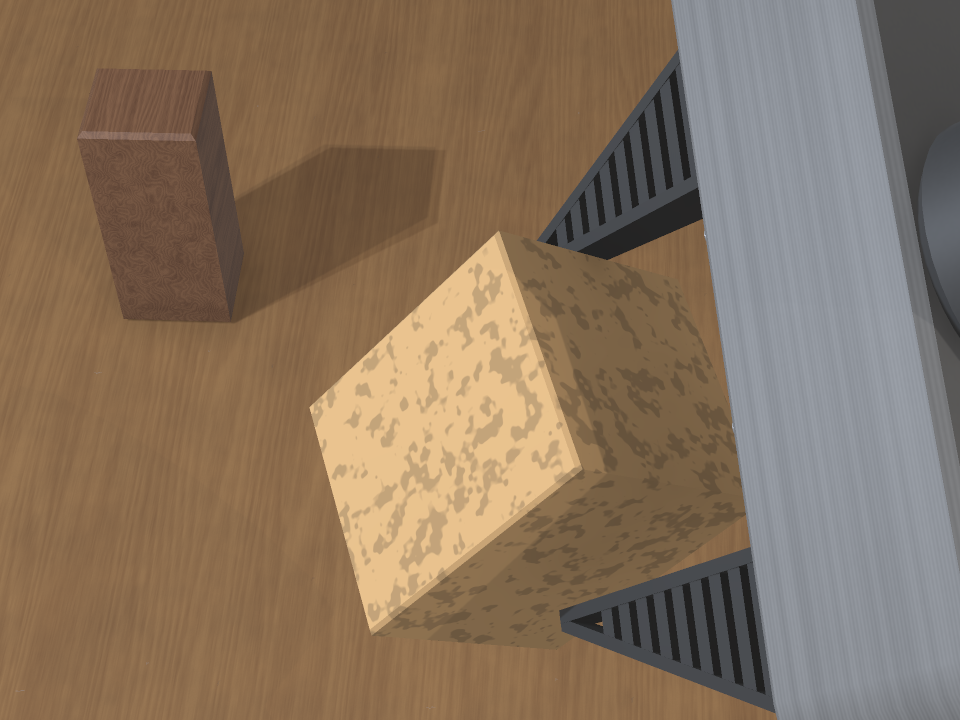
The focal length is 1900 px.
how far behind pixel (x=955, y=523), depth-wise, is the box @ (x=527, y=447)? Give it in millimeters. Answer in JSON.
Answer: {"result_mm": 64}
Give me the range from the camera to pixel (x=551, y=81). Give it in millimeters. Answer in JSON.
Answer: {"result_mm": 1780}
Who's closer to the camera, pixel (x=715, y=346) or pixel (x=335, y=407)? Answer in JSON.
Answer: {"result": "pixel (x=335, y=407)"}
